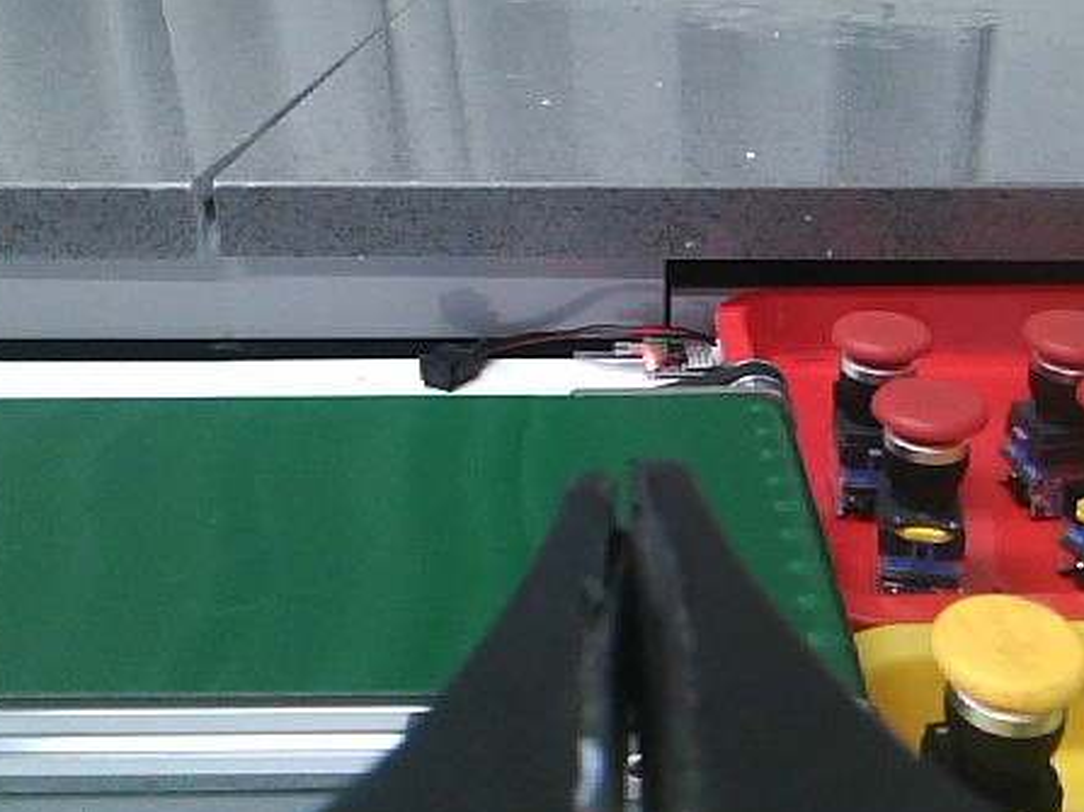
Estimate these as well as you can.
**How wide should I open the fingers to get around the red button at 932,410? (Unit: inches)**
1.4 in.

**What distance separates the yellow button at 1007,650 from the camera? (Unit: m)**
0.285 m.

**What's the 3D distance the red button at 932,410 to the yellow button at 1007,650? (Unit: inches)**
4.8 in.

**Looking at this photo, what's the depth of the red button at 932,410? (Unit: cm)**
39.9 cm.

